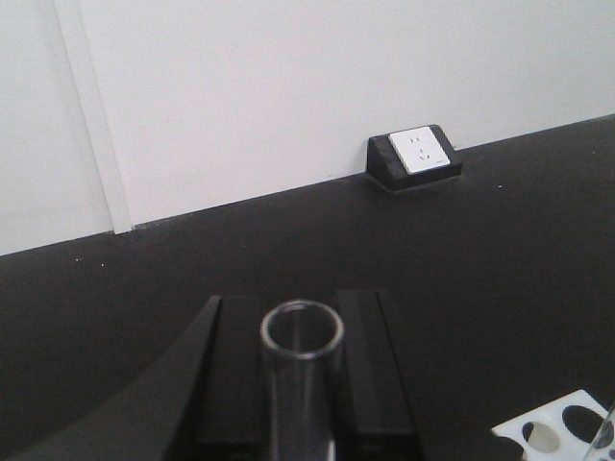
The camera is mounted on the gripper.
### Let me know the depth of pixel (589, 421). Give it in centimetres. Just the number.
33.3

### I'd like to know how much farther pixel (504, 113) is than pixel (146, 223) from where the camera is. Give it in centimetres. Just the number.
22.5

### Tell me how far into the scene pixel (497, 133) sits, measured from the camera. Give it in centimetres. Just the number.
97.6

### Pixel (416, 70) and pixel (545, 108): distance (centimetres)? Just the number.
36.5

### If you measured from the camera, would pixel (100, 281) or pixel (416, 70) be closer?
pixel (100, 281)

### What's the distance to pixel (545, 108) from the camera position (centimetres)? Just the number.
100.0

